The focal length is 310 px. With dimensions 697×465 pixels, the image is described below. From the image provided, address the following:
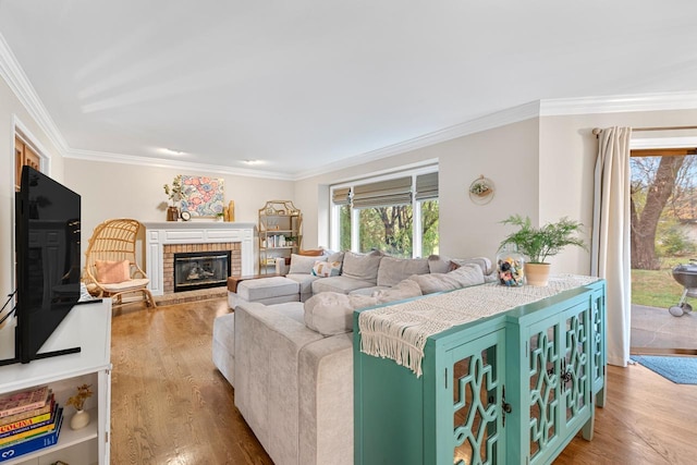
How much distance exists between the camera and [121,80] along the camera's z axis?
239 cm

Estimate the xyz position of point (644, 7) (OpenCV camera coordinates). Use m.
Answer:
(1.55, -1.18, 1.61)

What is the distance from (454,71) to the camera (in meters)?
2.27

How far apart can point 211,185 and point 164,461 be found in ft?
15.5

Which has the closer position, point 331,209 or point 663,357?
point 663,357

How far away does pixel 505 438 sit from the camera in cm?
130

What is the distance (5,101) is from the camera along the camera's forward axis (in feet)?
7.09

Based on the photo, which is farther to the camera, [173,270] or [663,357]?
[173,270]

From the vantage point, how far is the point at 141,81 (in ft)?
7.86

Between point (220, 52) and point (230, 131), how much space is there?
1.75m

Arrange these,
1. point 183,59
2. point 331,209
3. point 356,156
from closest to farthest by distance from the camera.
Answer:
point 183,59 < point 356,156 < point 331,209

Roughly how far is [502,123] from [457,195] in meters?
0.86

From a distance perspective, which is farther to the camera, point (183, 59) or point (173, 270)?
point (173, 270)

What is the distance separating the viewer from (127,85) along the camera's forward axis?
2.48m

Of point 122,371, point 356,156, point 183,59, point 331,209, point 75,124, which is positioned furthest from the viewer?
point 331,209

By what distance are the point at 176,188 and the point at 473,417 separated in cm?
547

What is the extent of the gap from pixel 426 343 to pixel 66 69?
9.91 feet

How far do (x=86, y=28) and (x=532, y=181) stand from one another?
3519mm

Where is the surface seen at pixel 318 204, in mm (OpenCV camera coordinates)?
(-591, -559, 6059)

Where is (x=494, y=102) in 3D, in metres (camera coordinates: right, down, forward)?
(1.36, -1.20, 2.84)

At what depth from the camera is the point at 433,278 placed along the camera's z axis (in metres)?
1.99

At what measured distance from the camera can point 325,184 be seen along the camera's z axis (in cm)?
605

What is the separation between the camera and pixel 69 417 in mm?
1359
